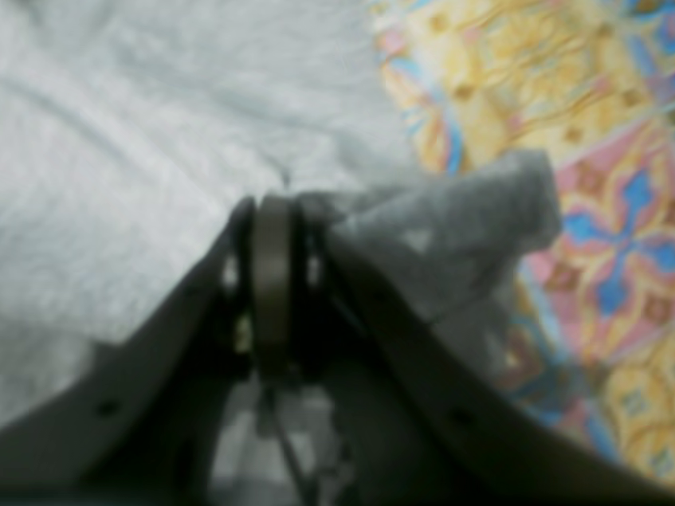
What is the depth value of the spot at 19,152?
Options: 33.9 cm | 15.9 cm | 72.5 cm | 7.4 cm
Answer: 15.9 cm
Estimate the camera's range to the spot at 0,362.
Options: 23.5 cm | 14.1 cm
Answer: 14.1 cm
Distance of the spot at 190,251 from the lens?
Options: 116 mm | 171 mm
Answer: 171 mm
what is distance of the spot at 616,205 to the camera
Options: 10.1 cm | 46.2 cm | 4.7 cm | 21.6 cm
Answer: 21.6 cm
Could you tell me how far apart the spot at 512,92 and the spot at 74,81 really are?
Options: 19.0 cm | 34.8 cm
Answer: 19.0 cm
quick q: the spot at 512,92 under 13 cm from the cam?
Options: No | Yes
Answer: No
